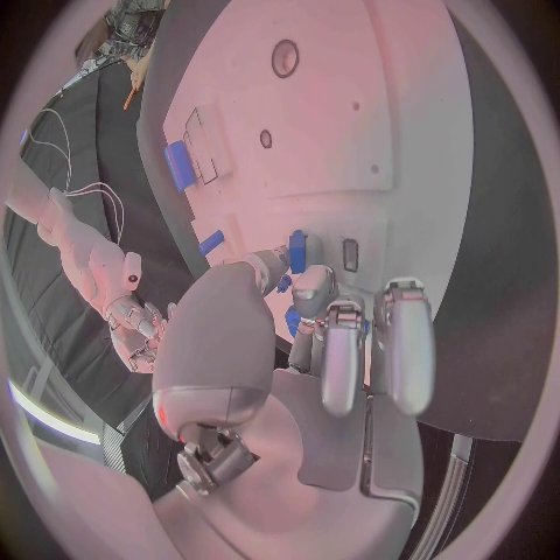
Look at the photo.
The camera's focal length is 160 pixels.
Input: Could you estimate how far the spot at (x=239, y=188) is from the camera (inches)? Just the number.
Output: 6.5
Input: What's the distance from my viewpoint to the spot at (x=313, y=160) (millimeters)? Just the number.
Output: 96
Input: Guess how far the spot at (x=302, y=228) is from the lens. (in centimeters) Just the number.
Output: 13.6
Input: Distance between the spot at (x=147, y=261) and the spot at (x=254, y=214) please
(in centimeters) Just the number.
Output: 115.8
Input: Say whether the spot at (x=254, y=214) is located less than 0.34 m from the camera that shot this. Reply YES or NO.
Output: YES
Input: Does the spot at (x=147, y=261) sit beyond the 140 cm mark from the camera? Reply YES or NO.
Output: NO
